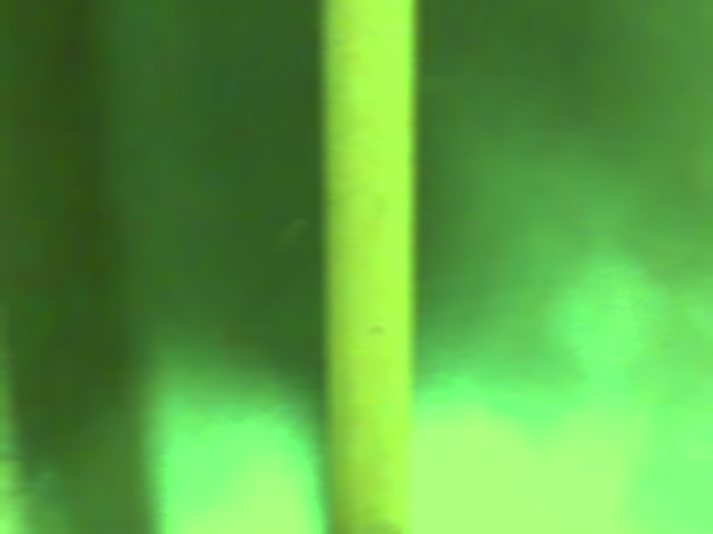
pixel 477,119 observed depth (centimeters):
10.7
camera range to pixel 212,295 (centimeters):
11.1
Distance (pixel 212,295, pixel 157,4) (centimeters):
3.4
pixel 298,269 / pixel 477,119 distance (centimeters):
2.7
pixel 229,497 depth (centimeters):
11.7
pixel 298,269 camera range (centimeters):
11.1
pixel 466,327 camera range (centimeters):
11.3
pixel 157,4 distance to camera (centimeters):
10.3
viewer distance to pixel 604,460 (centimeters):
11.9
